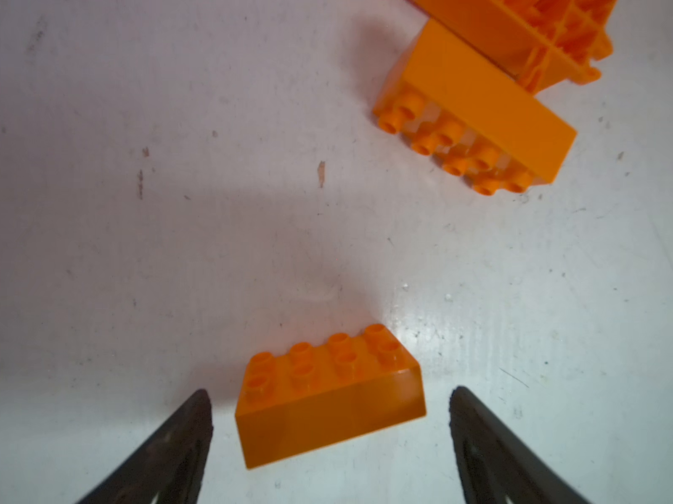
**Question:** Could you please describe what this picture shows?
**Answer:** Several orange toy building bricks lie on a scuffed, pale surface, with one of them between the two dark fingers of a gripper.

**Question:** How far into the scene is the orange brick near (x=331, y=418), counting from the camera? Answer in a sentence.
**Answer:** Looking through the camera, the orange brick near (x=331, y=418) is about 9.6 cm away.

**Question:** Any idea how far pixel (x=213, y=395) is from the orange brick near (x=331, y=418)? Answer in a sentence.
**Answer:** Measured point to point, pixel (x=213, y=395) and the orange brick near (x=331, y=418) are 5.5 cm apart.

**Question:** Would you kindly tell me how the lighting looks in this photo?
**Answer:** The lighting is soft and rather dim, with faint shadows on the surface.

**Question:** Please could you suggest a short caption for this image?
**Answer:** Gripper reaching for an orange toy brick

